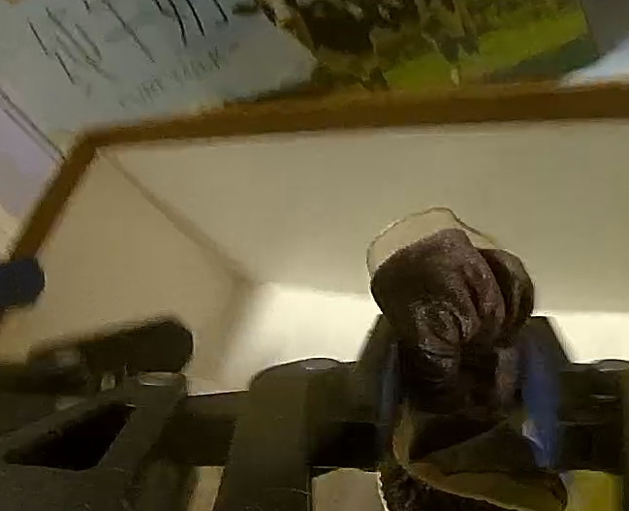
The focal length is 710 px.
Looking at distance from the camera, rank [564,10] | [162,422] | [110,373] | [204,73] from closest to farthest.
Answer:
[162,422]
[110,373]
[564,10]
[204,73]

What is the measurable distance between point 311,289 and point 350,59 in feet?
0.347

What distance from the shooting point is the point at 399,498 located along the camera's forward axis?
0.124 meters

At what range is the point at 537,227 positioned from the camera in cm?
21.6

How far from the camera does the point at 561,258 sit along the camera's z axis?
0.740 feet

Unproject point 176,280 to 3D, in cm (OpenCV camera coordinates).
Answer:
(-6.4, 1.2, 33.4)

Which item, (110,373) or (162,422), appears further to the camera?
(110,373)

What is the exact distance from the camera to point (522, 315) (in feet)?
0.415

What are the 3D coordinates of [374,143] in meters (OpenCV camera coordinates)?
(0.018, -0.033, 0.212)

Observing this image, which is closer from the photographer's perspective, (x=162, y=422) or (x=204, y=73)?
(x=162, y=422)

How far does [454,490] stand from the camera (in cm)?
11.8

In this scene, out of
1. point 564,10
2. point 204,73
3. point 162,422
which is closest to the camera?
point 162,422

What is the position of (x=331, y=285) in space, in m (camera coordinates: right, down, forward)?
(0.008, 0.013, 0.322)

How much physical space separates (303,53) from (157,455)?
263 mm

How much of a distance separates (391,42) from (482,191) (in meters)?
0.127

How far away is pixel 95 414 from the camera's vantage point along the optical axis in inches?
3.54

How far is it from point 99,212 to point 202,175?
55mm

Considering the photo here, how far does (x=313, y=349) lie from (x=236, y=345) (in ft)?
0.146

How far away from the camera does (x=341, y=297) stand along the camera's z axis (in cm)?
32.4

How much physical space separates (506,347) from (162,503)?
7.0 cm

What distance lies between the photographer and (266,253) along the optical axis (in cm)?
31.7

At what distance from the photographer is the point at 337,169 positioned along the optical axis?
23.2 cm
